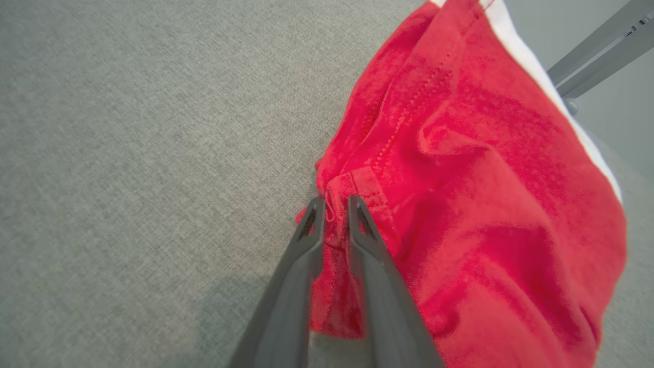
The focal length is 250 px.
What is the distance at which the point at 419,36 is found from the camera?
102 millimetres

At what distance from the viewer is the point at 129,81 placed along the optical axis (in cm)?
13.5

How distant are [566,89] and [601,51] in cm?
8.0

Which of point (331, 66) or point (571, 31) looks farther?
point (571, 31)

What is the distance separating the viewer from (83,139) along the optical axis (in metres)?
0.121

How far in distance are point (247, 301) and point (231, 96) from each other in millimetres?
108

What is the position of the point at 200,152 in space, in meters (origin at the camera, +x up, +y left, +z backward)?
(0.016, 0.064, -0.127)

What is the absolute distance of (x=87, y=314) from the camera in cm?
9.7

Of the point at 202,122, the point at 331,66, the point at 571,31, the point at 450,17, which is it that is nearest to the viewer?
the point at 450,17

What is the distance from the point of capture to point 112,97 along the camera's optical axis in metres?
0.130

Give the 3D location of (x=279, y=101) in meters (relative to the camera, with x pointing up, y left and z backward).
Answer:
(0.048, 0.027, -0.147)

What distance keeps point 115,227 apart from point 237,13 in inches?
6.00

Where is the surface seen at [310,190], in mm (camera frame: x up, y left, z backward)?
(-4, 8, -129)

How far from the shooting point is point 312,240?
0.076m

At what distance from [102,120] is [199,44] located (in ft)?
0.232

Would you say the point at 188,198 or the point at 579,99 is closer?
the point at 188,198

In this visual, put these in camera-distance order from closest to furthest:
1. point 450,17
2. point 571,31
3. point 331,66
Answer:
1. point 450,17
2. point 331,66
3. point 571,31

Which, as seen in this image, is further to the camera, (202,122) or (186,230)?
(202,122)

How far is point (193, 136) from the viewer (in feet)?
0.426

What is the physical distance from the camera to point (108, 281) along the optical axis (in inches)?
4.03

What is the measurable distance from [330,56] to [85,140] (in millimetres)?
147

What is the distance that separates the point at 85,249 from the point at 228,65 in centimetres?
11.9

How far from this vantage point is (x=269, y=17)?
0.568 feet
